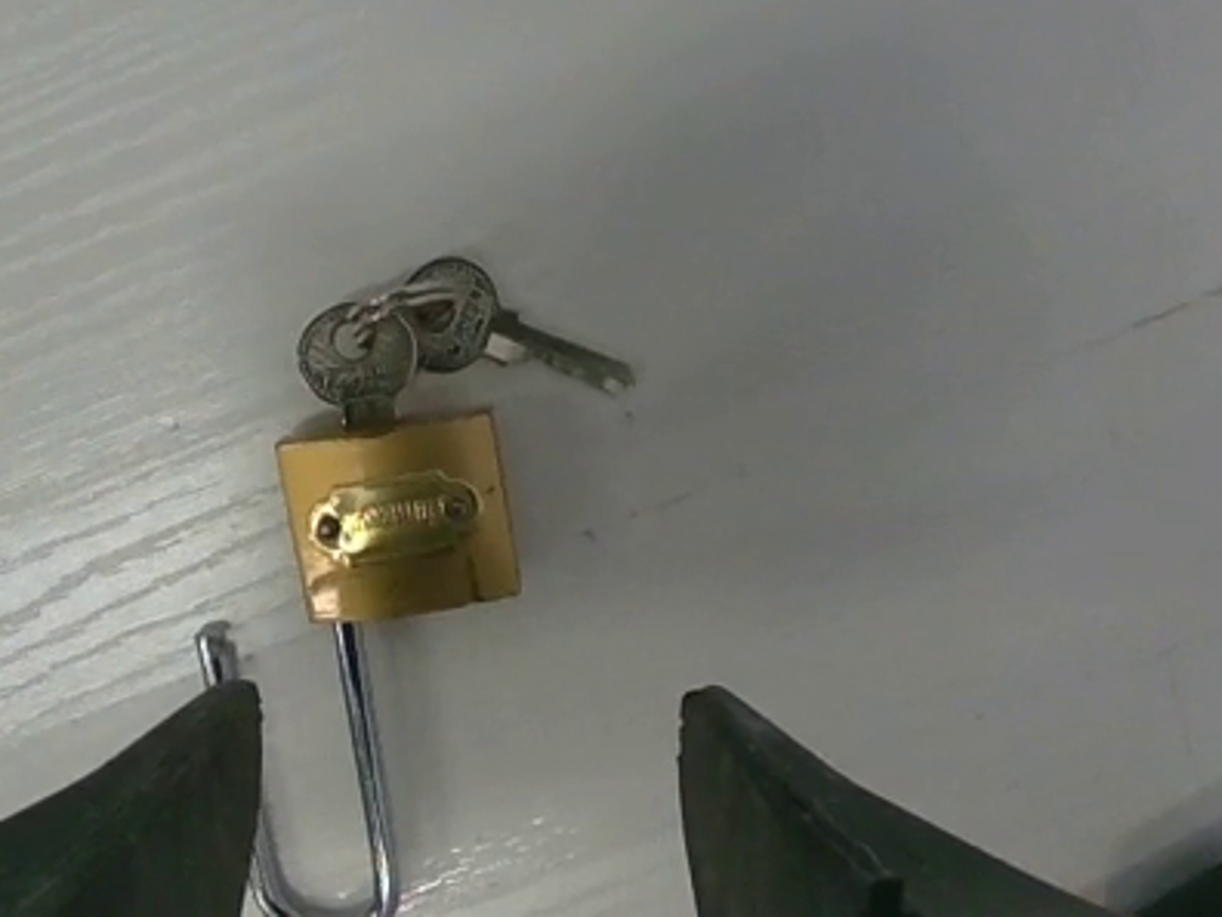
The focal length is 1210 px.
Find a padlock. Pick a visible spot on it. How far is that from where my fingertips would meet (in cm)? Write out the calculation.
Where the fingertips would meet: at (468, 715), depth ≈ 14.9 cm
Padlock: at (396, 504), depth ≈ 16.1 cm
Ahead = object depth - fingertip depth = 16.1 - 14.9 = 1.2 cm
Right of the fingertips ≈ -1.0 cm
Down from the fingertips ≈ -2.6 cm
Total distance = √(ahead² + right² + down²) = √(1.2² + (-1.0)² + (-2.6)²) = 3.0 cm
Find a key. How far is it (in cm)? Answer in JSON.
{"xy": [467, 325], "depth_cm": 16.5}
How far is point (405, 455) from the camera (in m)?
0.160
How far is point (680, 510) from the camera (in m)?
0.173
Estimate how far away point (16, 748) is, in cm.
18.2
